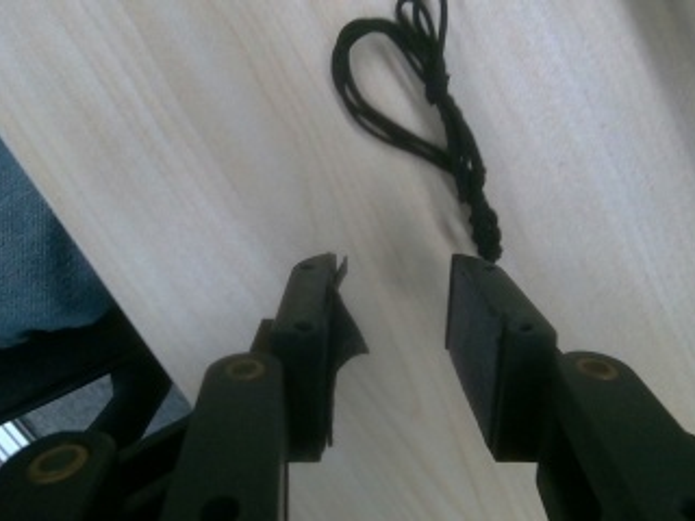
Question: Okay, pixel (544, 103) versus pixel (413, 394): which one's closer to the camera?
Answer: Pixel (544, 103) is closest.

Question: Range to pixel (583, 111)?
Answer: It's 12.2 cm away.

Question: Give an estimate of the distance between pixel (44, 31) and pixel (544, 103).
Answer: roughly 13.5 cm

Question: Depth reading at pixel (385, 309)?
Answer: 14.2 cm.

